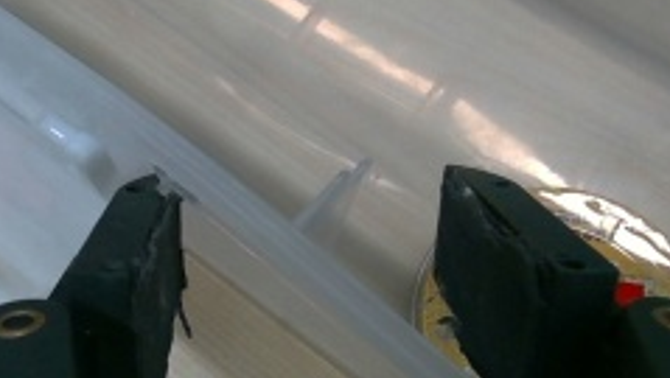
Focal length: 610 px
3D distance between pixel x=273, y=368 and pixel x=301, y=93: 3 inches.
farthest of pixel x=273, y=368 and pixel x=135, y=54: Pixel x=135, y=54.
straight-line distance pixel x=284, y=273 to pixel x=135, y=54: 4 inches.
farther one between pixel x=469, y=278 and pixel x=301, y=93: Pixel x=301, y=93.
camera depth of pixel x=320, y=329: 7 inches.
